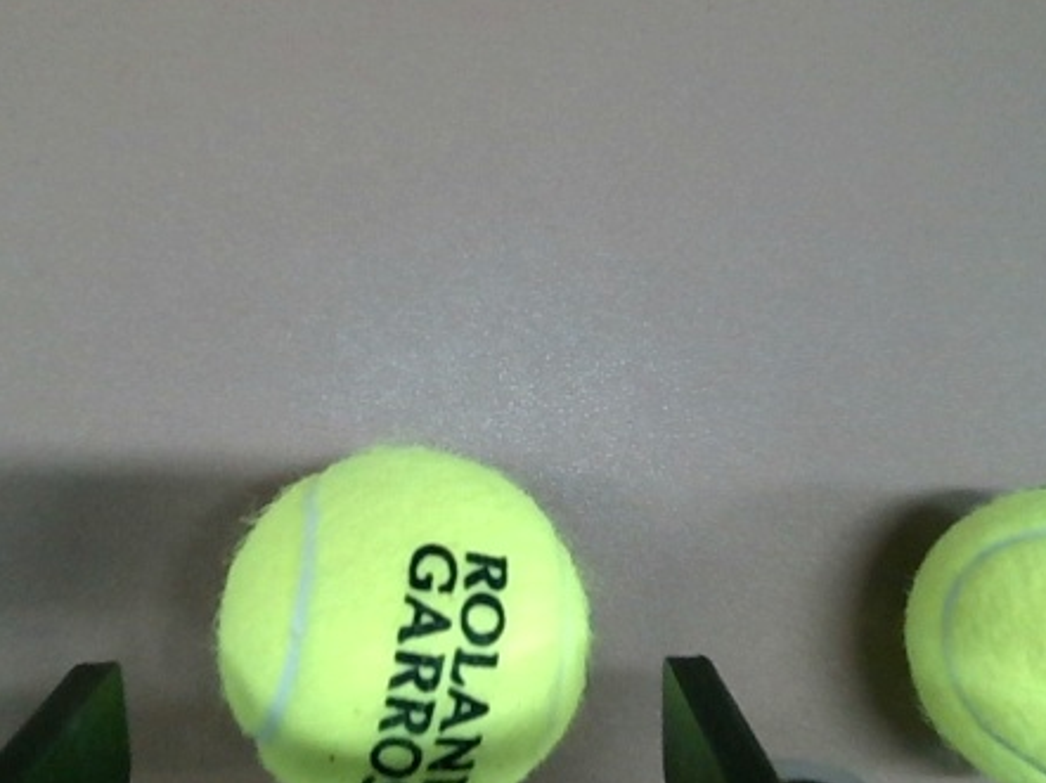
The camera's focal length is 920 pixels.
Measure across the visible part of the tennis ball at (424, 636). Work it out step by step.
Real size: about 6.6 cm
Endpoints: (218, 636), (588, 636)
Apparent size = 588 - 218 = 370 px
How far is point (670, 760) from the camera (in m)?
0.15
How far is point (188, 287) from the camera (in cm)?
20.6
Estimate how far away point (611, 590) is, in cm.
21.0
